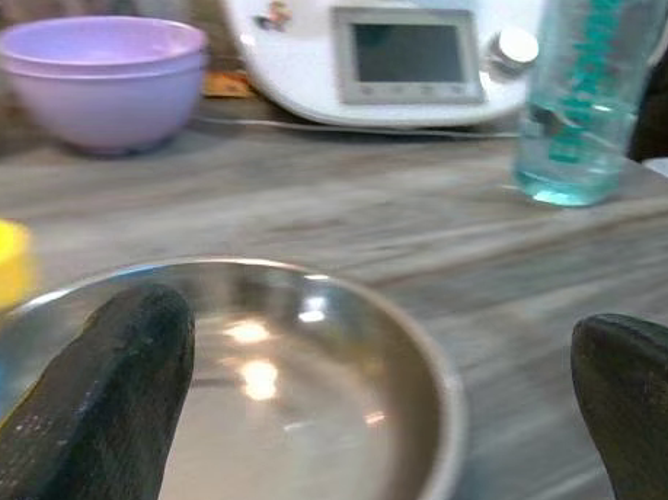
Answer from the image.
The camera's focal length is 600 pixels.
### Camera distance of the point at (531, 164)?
About 39.5 cm

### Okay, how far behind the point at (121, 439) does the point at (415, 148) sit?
About 41.6 cm

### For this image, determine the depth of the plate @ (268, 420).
About 21.0 cm

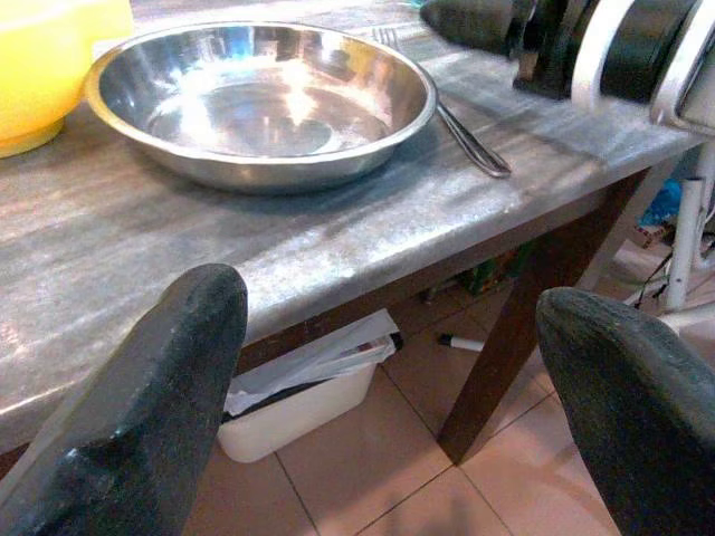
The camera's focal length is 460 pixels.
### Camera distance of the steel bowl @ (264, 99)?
About 26.0 cm

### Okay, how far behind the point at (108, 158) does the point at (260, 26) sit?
About 5.2 cm

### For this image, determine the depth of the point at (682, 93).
About 19.0 cm

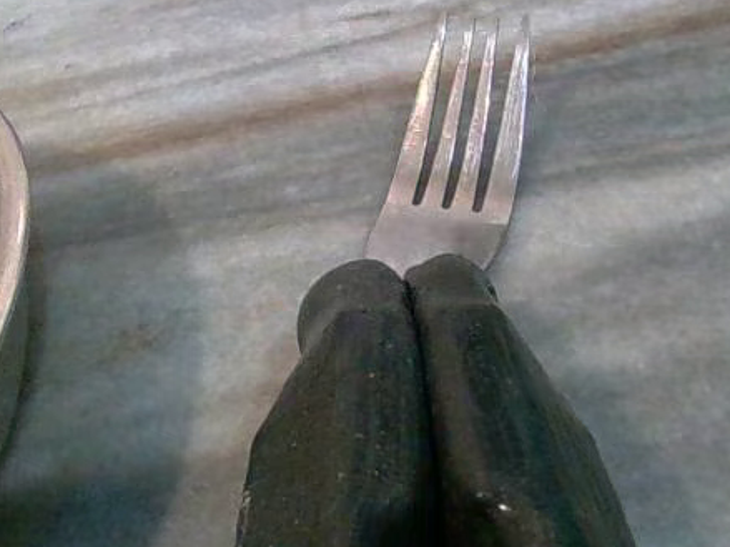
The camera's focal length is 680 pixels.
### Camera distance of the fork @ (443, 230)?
About 11.6 cm

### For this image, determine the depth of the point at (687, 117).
About 12.0 cm

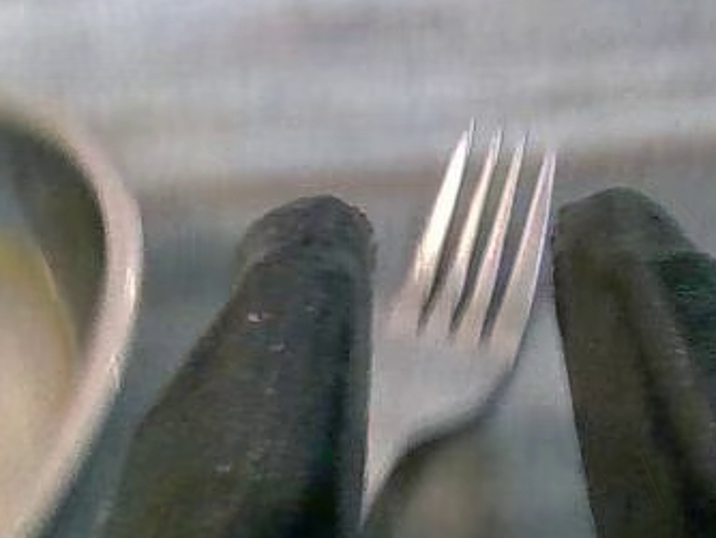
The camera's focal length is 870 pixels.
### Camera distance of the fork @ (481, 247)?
About 15.8 cm

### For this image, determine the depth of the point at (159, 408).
About 6.8 cm

